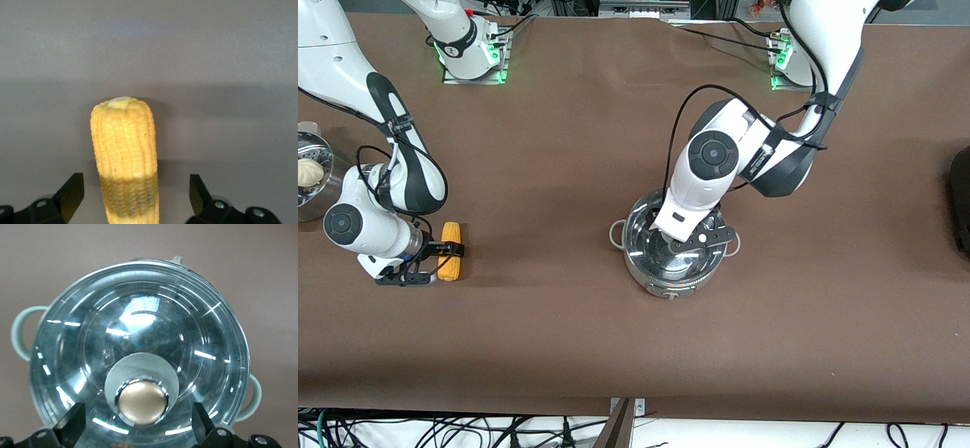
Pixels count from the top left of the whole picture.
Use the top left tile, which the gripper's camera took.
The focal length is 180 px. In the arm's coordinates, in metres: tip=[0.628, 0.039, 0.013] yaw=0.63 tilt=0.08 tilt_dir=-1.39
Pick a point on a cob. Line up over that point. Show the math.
Cob: at (126, 149)
Where the gripper would land: (138, 178)
Offset right in the picture ≈ -0.005 m
Offset up in the picture ≈ 0.041 m
Picture right, in the arm's axes = (cos(yaw), sin(yaw)) = (cos(0.63), sin(0.63)) = (0.808, 0.589)
Picture up, in the arm's axes = (-sin(yaw), cos(yaw)) = (-0.589, 0.808)
Move = offset right * picture right + offset up * picture up = -0.005 * (0.808, 0.589) + 0.041 * (-0.589, 0.808) = (-0.028, 0.030) m
New position = tip + move = (0.628, 0.039) + (-0.028, 0.030) = (0.600, 0.069) m
Length of the move = sqrt((-0.028)^2 + 0.030^2) = 0.041 m
Lined up to begin with (within 0.02 m)? 0.041 >= 0.02, so no
